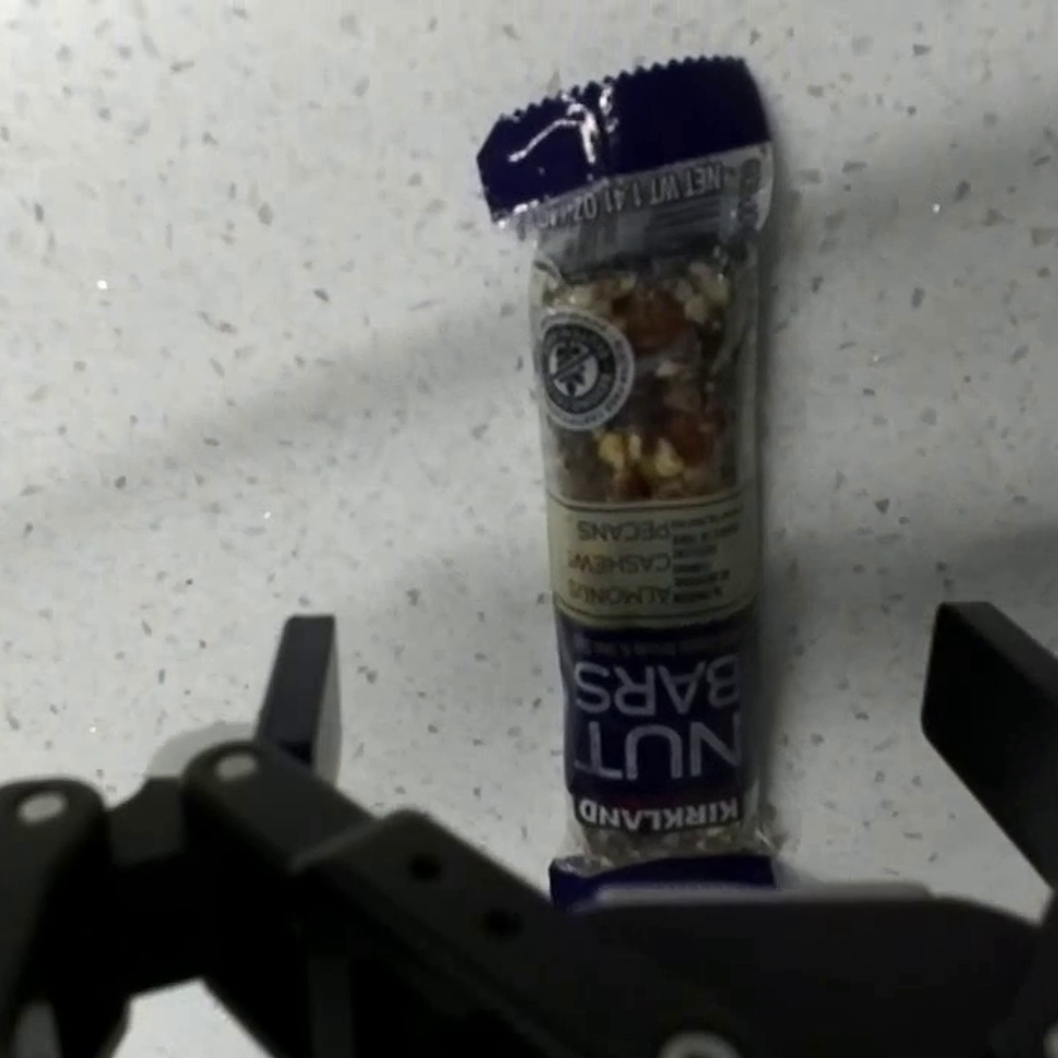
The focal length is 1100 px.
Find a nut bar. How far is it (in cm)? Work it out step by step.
Position in the image: (654, 481)
Edge pixels: (620, 74), (675, 869)
Size in the image = sqrt((675 - 620)^2 + (869 - 74)^2) = 797 px
Actual size: about 14.3 cm
Distance from the camera = focal length * actual size / size in the image = 1100 * 14.3 / 797 = 19.7 cm
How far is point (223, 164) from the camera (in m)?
0.188
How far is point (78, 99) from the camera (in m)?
0.188
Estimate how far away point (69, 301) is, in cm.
20.1
